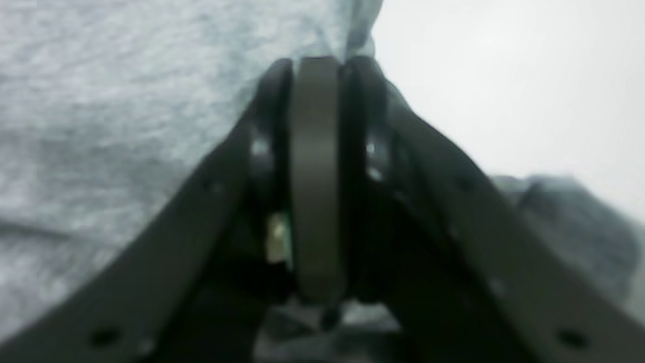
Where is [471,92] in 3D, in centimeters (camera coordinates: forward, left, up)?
(9.6, -2.6, 1.5)

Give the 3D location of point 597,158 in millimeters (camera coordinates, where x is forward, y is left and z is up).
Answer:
(93, -46, 4)

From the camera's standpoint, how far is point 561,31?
91 millimetres

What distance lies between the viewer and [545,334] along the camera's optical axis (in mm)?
56

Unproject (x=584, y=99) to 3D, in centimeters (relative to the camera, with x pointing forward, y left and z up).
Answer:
(9.2, -4.4, 1.4)

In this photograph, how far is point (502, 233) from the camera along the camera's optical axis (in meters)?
0.07

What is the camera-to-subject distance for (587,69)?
0.299ft

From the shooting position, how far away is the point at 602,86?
9.1 centimetres

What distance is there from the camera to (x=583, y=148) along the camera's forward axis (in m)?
0.09

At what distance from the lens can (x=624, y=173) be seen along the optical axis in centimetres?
9.2

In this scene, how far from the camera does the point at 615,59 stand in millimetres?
90

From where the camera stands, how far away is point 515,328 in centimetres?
5.7
